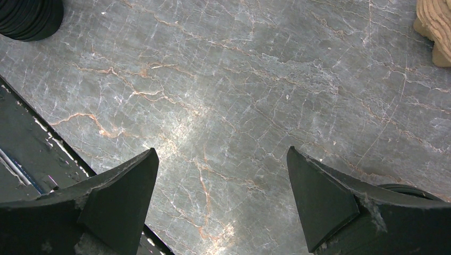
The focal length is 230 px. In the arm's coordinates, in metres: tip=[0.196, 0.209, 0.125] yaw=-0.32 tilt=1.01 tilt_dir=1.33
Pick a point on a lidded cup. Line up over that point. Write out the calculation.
Lidded cup: at (29, 16)
Going straight down, the gripper lands at: (236, 154)
Gap right in the image ≈ -0.244 m
Gap up in the image ≈ 0.166 m
Image right, in the arm's axes = (cos(yaw), sin(yaw)) = (cos(-0.32), sin(-0.32)) = (0.949, -0.315)
Image up, in the arm's axes = (-sin(yaw), cos(yaw)) = (0.315, 0.949)
Move = gap right * image right + gap up * image up = -0.244 * (0.949, -0.315) + 0.166 * (0.315, 0.949) = (-0.179, 0.234) m
Target = tip + move = (0.196, 0.209) + (-0.179, 0.234) = (0.017, 0.443) m
Distance to move = sqrt((-0.179)^2 + 0.234^2) = 0.295 m
Already lined up (within 0.02 m)? 0.295 >= 0.02, so no
